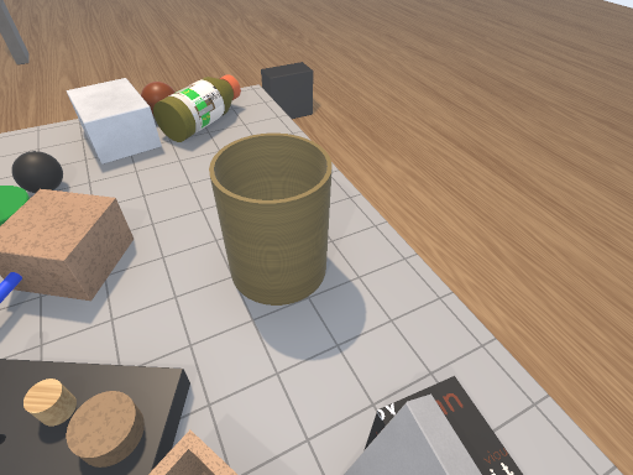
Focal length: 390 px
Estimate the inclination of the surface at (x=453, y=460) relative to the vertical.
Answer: About 72°
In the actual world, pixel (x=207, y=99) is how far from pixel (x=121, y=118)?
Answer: About 9.4 centimeters
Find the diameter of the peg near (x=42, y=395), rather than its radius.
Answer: About 1.8 centimeters
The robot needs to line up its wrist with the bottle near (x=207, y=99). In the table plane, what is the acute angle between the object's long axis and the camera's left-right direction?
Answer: About 61°
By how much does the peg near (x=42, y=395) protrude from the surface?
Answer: About 1.8 centimeters
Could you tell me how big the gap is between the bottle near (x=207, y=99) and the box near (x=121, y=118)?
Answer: About 0.6 centimeters
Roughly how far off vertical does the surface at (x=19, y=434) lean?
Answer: About 90°
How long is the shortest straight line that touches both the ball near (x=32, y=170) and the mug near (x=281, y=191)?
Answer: About 19.4 centimeters
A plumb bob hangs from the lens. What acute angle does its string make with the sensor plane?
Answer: About 45°
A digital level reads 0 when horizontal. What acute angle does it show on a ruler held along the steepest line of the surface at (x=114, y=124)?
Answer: About 90°
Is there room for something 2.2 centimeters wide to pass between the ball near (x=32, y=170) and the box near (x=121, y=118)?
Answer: Yep
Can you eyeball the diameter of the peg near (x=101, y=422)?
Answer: About 3.2 centimeters
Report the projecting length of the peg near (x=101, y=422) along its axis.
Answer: About 1.6 centimeters
